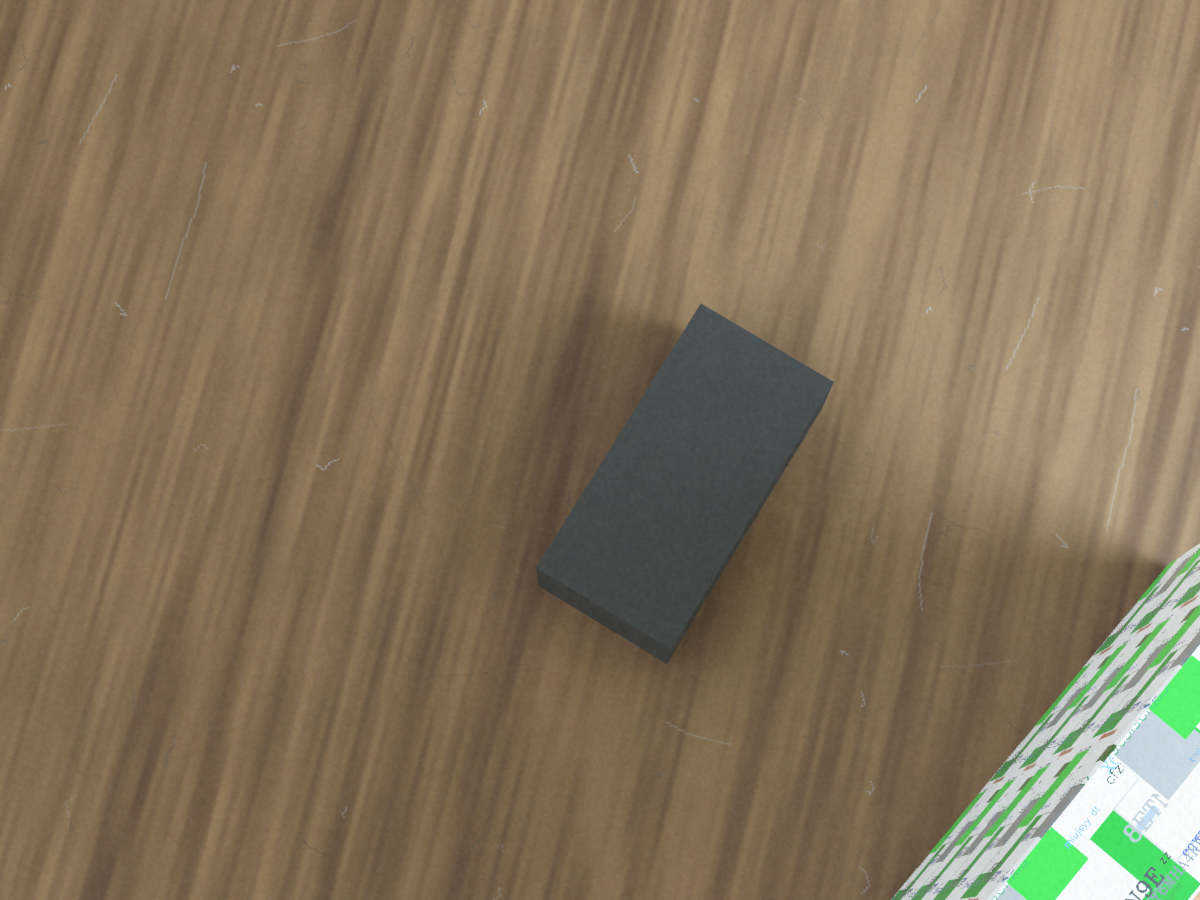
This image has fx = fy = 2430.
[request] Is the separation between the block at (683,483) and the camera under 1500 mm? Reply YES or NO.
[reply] YES
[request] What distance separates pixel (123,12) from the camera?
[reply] 830 mm
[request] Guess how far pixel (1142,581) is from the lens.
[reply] 792 mm
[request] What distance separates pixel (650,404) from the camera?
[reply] 764 mm
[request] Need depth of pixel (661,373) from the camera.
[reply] 766 mm
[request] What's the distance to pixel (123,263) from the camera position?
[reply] 812 mm
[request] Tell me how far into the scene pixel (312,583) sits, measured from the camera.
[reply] 790 mm
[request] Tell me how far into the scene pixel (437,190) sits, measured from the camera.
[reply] 817 mm
